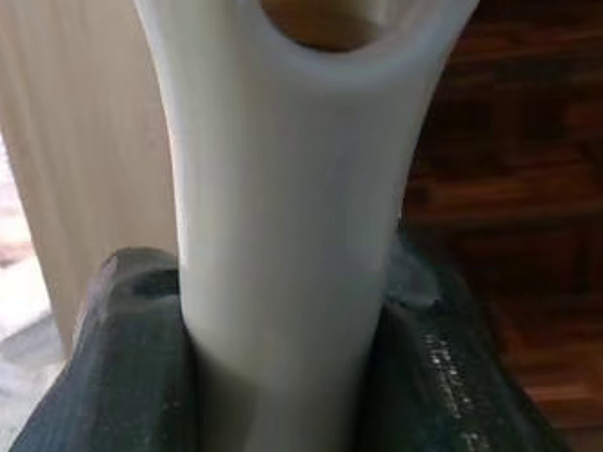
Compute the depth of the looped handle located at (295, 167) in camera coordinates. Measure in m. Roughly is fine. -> about 0.06 m
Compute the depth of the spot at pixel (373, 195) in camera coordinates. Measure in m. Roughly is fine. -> about 0.07 m
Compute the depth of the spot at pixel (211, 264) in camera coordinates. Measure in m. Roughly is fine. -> about 0.07 m
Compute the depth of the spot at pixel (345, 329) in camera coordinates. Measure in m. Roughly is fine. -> about 0.07 m
